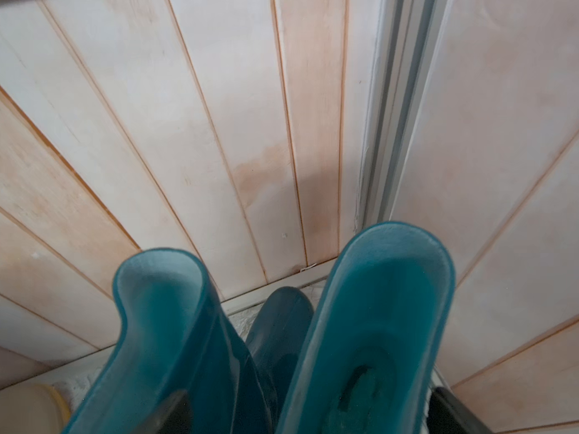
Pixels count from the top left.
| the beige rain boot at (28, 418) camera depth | 30.6 cm. |
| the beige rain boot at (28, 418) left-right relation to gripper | Left. |
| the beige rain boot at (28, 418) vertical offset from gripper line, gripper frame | 20.7 cm down. |
